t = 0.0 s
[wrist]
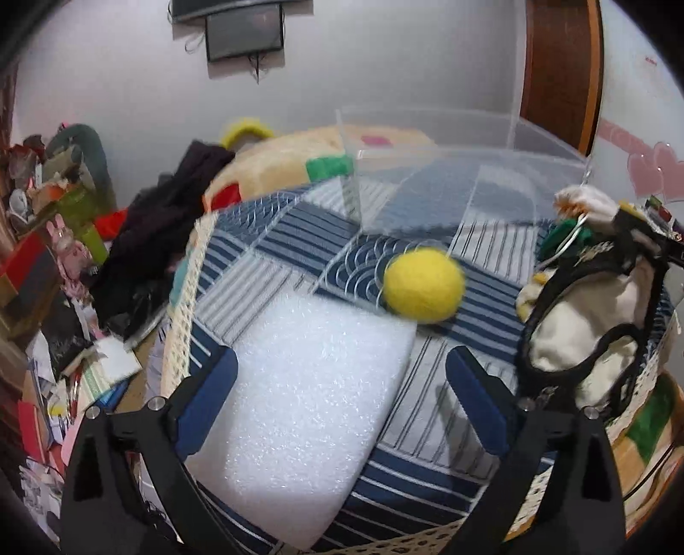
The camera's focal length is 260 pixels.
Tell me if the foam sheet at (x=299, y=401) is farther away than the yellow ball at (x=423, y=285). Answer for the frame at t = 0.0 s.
no
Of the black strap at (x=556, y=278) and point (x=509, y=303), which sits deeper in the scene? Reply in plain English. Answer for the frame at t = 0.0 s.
Point (x=509, y=303) is the more distant one.
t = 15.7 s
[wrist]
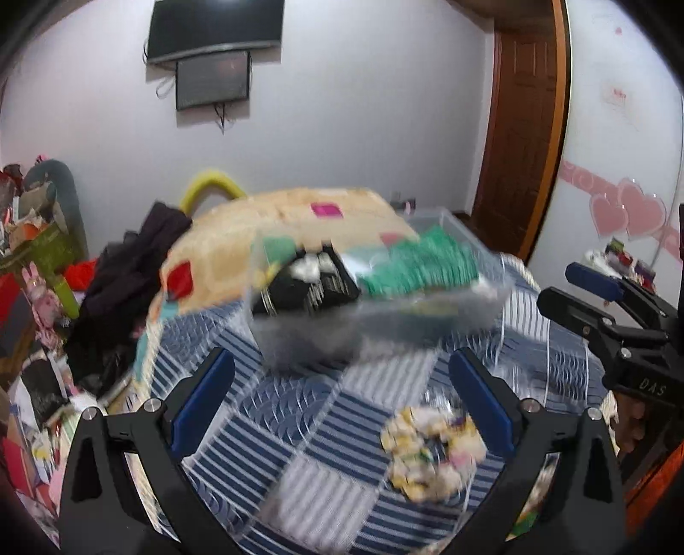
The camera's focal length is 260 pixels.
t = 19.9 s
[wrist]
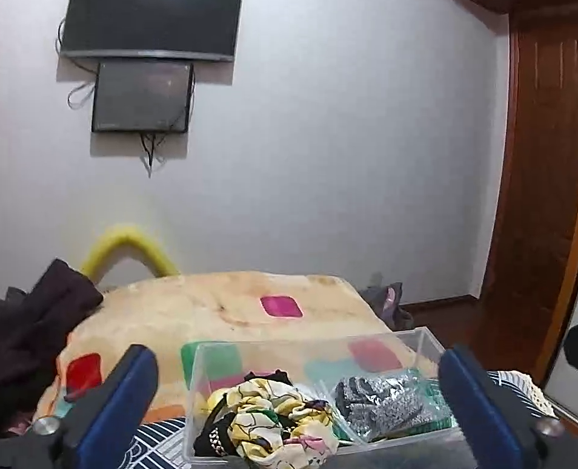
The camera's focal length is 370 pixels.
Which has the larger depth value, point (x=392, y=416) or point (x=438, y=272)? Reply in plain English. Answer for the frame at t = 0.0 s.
I think point (x=438, y=272).
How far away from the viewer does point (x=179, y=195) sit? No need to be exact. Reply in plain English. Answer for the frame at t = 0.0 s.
59cm from the camera.
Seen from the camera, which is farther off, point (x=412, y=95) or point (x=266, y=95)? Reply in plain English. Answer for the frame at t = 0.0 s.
Point (x=412, y=95) is more distant.
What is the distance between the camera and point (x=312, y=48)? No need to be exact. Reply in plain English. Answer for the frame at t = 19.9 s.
Point (x=312, y=48) sits about 158cm away.
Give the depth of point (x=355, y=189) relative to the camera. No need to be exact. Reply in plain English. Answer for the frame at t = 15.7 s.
Approximately 96cm.
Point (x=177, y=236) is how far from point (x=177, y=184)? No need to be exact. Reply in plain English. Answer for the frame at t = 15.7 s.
Just about 83cm.
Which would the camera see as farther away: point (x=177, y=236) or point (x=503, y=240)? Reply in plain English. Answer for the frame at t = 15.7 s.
The farther one is point (x=503, y=240).
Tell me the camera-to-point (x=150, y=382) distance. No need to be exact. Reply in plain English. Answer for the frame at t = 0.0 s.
Estimated at 31cm.
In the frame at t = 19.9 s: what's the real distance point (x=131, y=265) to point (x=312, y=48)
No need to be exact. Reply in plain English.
Approximately 127cm.
